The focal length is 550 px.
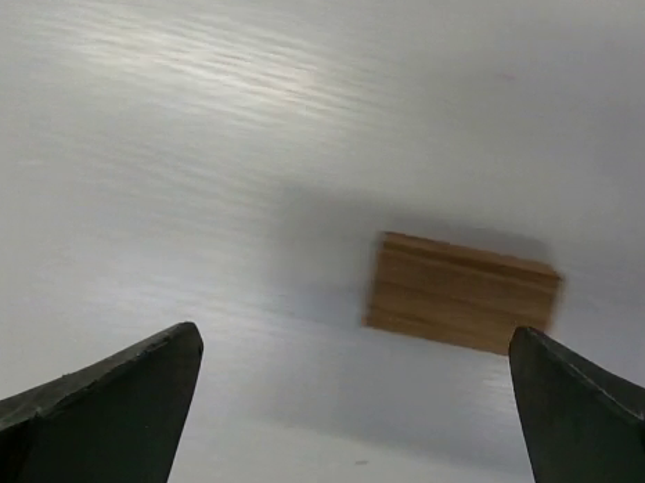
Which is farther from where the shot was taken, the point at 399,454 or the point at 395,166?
the point at 399,454

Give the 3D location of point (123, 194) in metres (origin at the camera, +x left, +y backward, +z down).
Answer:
(0.067, -0.193, -0.016)

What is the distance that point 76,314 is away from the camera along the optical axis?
0.21 m

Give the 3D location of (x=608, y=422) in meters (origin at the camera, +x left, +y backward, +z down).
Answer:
(-0.046, -0.081, 0.029)

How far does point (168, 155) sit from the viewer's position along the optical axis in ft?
0.61

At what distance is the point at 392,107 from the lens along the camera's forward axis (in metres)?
0.17

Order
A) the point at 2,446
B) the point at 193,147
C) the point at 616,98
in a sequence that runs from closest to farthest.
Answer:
the point at 2,446
the point at 616,98
the point at 193,147

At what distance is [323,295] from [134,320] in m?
0.07

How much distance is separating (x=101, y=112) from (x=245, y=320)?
8.4 cm

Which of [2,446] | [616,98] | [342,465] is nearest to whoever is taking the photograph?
[2,446]

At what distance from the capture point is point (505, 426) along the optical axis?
0.19m

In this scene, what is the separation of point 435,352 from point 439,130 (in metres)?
0.08

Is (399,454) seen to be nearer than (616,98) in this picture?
No

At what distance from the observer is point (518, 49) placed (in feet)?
0.53

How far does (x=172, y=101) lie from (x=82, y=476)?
0.402 ft

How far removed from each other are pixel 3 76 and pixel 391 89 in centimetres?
12.7

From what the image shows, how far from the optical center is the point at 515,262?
17.0 cm

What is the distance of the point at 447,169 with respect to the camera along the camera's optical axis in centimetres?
17.3

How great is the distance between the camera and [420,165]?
0.17 m

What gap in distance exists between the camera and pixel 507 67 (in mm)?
163

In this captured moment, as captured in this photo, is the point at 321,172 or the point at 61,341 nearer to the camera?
the point at 321,172

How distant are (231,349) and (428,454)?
84 mm

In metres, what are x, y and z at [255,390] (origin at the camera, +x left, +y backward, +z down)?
(0.025, -0.204, 0.056)
